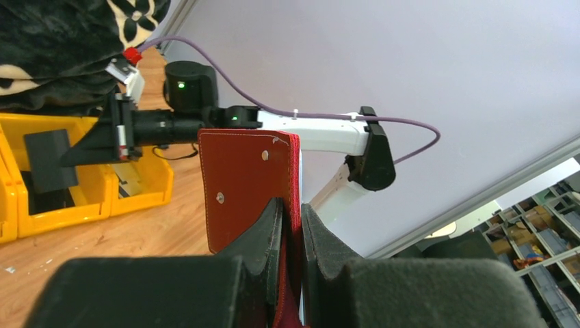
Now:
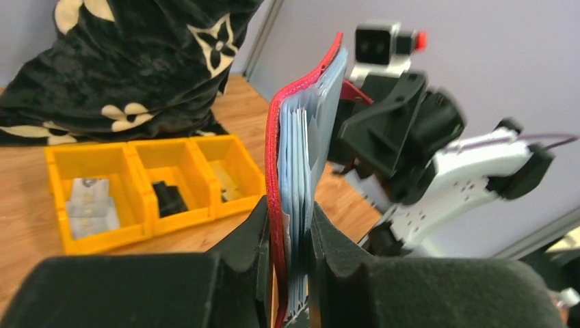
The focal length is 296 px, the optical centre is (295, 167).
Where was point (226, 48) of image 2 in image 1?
[145, 20]
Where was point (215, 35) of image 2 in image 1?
[132, 3]
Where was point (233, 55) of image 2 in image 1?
[152, 29]
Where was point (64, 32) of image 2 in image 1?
out of view
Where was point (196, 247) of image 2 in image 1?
[91, 245]
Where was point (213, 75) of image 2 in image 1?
[126, 48]
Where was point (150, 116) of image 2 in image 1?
[35, 84]
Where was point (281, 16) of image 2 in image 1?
out of view
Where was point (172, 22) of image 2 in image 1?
out of view
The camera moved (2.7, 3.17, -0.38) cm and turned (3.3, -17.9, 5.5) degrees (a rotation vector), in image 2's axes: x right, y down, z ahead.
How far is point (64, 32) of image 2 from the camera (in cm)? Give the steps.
Match in image 1: out of view, so can't triangulate
Depth by eye ≈ 53.4 cm
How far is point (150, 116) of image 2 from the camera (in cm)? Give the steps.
Match in image 1: (35, 84)
Lens distortion: small
Corrected for the turn = (35, 84) rotated by (-3.3, 17.9, -5.5) degrees = (164, 132)
Parallax in y = 132 - 116 = 16 px
Pixels from centre = 132 - 167 = -35 px
Depth = (focal length × move down - pixels from centre × move ahead) / parallax = (296 × 3.17 - (-35) × (-0.38)) / 16 = (938.32 - 13.3) / 16 = 925.02 / 16 = 57.8 cm
